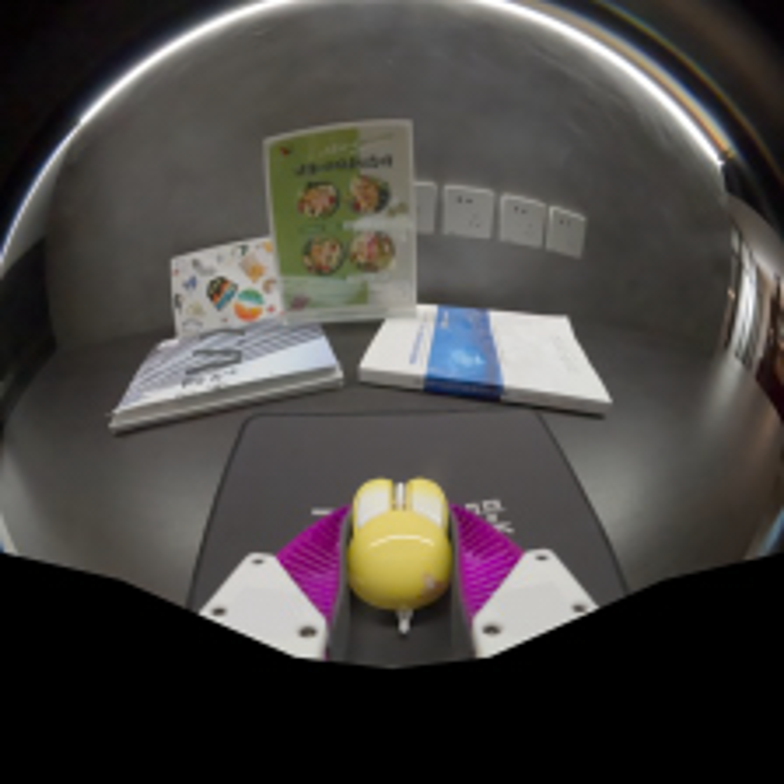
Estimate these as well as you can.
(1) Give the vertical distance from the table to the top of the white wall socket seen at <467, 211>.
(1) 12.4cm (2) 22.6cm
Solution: (2)
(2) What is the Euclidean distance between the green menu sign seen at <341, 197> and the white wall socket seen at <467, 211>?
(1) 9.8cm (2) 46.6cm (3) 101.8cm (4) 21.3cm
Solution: (4)
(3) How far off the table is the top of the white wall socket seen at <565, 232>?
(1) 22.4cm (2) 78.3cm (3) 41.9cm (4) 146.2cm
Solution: (1)
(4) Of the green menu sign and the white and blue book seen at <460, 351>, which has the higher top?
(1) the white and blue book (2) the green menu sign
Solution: (2)
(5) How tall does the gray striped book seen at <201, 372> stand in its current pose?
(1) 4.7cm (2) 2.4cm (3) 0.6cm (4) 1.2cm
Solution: (2)
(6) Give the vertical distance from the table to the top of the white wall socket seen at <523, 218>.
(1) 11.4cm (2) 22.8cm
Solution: (2)
